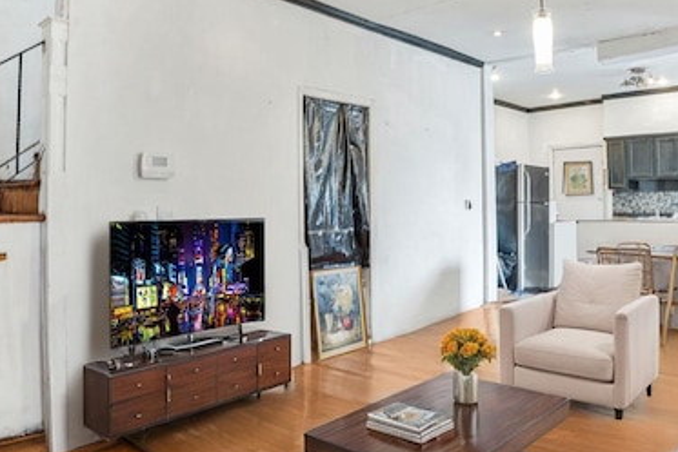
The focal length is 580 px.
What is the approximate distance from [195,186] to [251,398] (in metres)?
1.50

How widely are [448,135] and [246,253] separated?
10.8ft

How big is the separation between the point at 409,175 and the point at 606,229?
229 centimetres

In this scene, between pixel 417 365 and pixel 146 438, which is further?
pixel 417 365

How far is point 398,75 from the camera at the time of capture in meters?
5.82

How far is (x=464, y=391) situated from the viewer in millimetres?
2553

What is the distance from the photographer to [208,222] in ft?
12.5

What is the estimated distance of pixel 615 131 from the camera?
9005 millimetres

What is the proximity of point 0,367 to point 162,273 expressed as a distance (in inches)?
38.6

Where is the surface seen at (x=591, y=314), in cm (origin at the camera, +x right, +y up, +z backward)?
(170, -60, -377)

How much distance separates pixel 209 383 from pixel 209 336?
509mm

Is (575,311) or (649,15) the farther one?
(649,15)

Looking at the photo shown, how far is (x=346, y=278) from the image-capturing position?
521 centimetres

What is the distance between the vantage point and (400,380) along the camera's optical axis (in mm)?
4321

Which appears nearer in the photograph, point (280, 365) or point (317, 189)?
point (280, 365)

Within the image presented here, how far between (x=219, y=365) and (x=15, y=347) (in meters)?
1.11

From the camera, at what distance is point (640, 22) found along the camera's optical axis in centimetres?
543

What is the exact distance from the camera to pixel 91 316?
3.61 metres

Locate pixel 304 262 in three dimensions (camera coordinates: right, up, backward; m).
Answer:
(-0.27, -0.30, -4.81)

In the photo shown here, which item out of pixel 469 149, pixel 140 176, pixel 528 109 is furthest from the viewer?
pixel 528 109

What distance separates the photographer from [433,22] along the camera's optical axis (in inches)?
217

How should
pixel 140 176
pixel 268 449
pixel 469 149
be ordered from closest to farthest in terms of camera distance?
pixel 268 449 < pixel 140 176 < pixel 469 149

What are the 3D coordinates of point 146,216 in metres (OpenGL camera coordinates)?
(-1.21, 0.05, -3.83)
